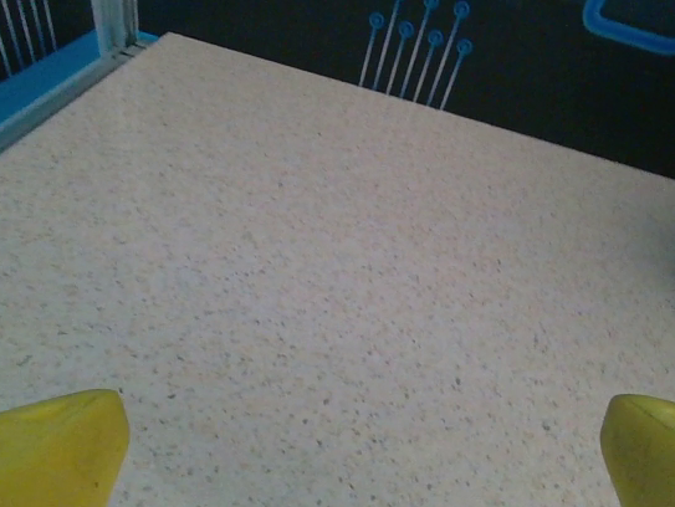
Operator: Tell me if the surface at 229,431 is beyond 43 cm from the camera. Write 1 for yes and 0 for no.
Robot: 0
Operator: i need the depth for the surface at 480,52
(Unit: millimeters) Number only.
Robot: 569
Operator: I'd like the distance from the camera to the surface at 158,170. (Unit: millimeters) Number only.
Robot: 427
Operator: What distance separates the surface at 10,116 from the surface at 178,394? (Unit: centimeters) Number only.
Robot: 36.5
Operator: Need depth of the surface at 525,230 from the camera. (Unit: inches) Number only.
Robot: 18.6
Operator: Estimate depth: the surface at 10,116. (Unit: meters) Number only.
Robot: 0.477
